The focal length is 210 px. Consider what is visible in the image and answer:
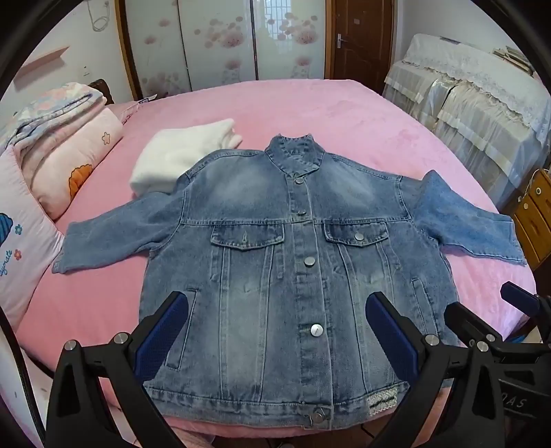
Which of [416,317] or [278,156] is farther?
[278,156]

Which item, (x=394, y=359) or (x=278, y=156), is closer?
(x=394, y=359)

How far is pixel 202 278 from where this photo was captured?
318mm

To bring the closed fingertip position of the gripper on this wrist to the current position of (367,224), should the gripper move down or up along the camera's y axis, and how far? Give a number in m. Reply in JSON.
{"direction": "up", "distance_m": 0.054}

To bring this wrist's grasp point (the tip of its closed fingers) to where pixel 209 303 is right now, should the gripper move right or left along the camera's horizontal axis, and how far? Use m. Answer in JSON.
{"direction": "left", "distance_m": 0.097}

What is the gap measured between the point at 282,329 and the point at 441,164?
0.687 meters

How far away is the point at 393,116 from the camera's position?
0.739m

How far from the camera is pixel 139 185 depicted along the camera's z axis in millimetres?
442

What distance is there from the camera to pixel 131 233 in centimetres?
36.9

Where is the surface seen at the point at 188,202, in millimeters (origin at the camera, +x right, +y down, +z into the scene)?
(-171, -64, 394)

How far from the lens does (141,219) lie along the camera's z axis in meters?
0.392

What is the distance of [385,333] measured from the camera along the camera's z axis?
8.5 cm

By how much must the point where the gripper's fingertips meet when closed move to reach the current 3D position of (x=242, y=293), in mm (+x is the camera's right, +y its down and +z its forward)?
(-47, 53, 171)

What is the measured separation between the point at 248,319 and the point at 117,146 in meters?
0.994

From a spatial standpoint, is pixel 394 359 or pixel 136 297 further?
pixel 136 297

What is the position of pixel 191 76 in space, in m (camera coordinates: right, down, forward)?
(-0.831, -1.575, 1.574)

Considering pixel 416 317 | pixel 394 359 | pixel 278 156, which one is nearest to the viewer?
pixel 394 359

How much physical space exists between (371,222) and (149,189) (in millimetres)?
513

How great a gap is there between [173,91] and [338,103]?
1.826 m

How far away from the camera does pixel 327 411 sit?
0.604 ft

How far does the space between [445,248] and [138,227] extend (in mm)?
632

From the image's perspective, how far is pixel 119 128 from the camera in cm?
74.0

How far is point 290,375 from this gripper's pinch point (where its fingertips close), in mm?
174

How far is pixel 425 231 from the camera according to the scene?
34.9 centimetres

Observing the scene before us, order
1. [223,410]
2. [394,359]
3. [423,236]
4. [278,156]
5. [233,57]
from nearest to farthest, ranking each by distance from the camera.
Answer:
[394,359] → [223,410] → [423,236] → [278,156] → [233,57]

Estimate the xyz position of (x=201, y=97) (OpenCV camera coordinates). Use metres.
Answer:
(-0.450, -0.835, 1.051)

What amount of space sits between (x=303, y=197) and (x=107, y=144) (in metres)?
0.905
